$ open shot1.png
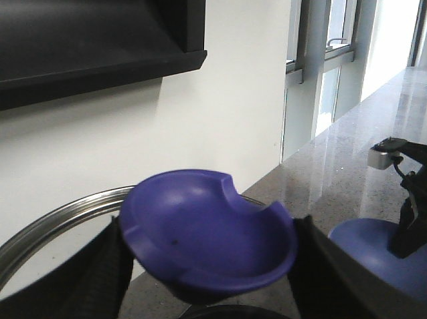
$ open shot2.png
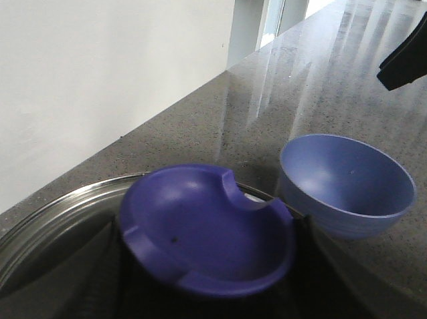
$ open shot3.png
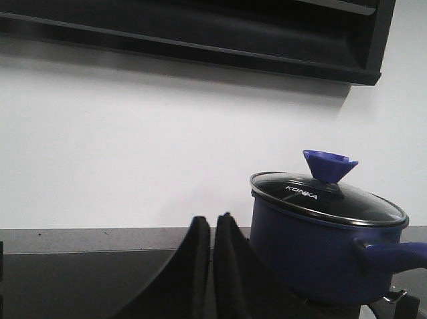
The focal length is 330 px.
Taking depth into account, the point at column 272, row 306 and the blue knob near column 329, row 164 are 12.1 inches apart.
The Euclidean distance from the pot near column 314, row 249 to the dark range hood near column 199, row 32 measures 14.3 inches.
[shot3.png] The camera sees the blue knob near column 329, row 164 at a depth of 13.9 inches.
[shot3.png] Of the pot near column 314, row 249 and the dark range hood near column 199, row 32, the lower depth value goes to the pot.
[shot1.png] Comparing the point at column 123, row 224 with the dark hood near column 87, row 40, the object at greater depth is the dark hood near column 87, row 40.
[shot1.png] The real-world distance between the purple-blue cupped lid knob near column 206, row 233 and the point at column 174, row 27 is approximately 11.6 inches.
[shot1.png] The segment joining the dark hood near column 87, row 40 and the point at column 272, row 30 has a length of 17.2 inches.
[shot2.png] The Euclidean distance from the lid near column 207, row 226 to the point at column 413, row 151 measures 21.2 inches.
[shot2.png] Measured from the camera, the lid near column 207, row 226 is 4.8 inches away.
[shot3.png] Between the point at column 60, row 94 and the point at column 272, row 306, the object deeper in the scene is the point at column 60, row 94.
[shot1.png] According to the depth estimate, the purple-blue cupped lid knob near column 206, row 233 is 4.8 inches from the camera.
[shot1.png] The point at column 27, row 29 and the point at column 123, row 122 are 6.5 inches apart.
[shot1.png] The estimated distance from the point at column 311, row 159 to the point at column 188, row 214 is 30.0 inches.
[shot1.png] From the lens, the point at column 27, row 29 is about 9.9 inches away.
